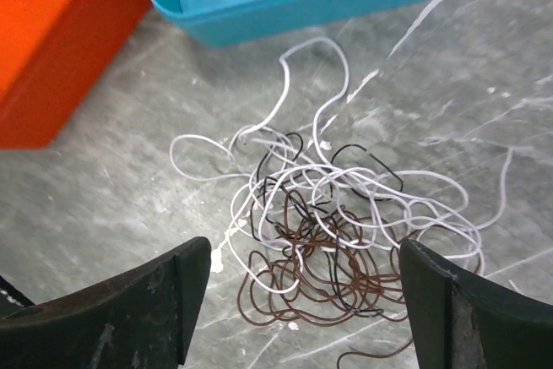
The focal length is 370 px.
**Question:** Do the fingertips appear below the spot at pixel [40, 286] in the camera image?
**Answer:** No.

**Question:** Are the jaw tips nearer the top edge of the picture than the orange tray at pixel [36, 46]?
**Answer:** No.

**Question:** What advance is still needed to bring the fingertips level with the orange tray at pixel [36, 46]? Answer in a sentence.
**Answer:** Counting only the direction the gripper points, the orange tray at pixel [36, 46] is ahead of the jaw tips by 0.118 m.

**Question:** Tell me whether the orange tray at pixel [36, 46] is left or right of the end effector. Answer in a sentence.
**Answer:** To grasp the orange tray at pixel [36, 46], the jaws have to slide left.

